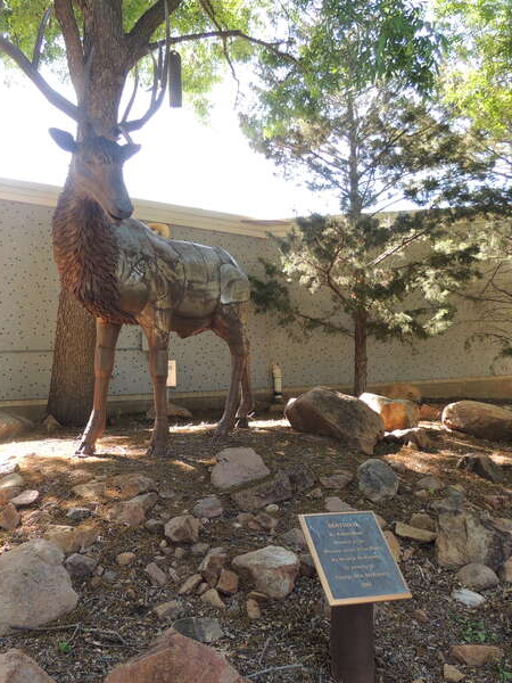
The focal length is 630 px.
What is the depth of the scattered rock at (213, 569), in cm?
342.2
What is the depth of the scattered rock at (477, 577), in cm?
339.1
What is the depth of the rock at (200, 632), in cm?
304.0
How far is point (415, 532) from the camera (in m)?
3.792
